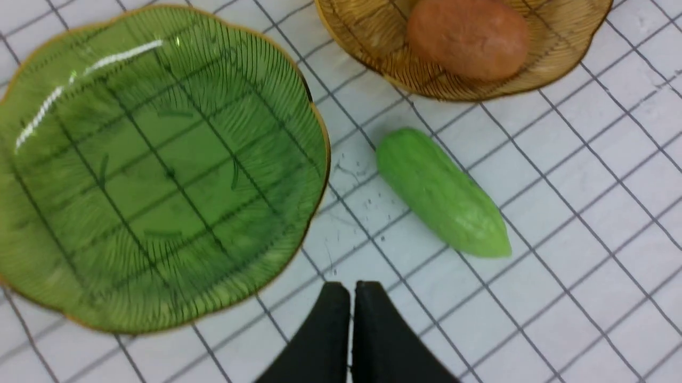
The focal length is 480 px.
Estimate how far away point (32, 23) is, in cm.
40.7
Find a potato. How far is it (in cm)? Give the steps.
Pixel: (467, 33)
Edge pixels: (407, 40), (528, 40)
Size in the image = 528 − 407 = 121 px
True size ≈ 9.3 cm
Depth = focal length × true size / size in the image = 480 × 9.3 / 121 = 36.9 cm
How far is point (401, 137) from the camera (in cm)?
35.5
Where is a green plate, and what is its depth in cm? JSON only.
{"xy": [164, 140], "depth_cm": 38.5}
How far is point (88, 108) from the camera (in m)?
0.383
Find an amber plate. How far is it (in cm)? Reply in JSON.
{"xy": [365, 23], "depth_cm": 41.9}
